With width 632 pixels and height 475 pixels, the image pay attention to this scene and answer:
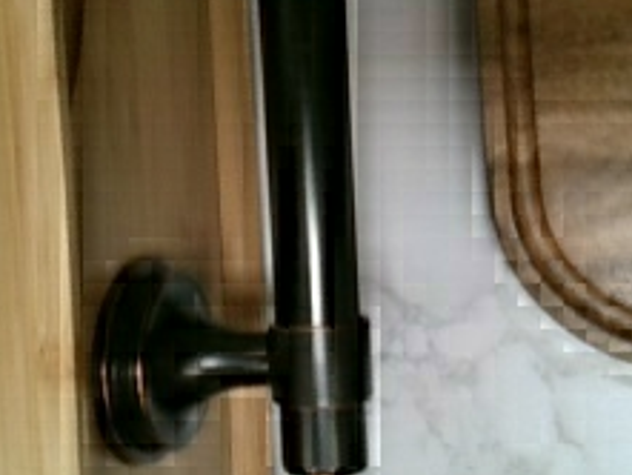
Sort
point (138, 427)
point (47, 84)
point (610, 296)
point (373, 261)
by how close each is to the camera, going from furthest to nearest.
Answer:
point (373, 261) → point (610, 296) → point (138, 427) → point (47, 84)

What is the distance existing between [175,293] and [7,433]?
5.3 cm

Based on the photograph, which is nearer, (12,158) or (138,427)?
(12,158)

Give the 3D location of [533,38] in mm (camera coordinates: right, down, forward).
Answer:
(66, -60, 263)

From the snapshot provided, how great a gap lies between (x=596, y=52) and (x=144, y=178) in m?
0.14

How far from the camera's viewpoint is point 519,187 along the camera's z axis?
0.27m

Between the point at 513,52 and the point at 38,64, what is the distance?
14.7cm

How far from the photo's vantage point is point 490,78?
267 mm

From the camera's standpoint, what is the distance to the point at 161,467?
0.24 metres

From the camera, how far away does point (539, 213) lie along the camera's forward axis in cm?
26.6

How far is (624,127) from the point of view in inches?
10.14

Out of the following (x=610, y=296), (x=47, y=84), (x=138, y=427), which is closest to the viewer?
(x=47, y=84)

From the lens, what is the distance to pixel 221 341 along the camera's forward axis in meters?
0.22

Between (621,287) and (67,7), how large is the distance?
0.17 meters

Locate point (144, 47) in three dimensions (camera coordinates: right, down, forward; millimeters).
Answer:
(-45, -50, 232)

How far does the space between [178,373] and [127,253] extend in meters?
0.03

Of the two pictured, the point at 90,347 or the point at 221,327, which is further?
the point at 221,327

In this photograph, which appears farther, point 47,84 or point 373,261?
point 373,261

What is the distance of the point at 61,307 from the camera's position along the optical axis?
0.603 ft

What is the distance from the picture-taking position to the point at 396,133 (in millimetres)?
290

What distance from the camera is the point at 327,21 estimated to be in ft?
0.68

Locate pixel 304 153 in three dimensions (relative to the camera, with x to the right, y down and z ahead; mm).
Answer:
(-3, -20, 207)
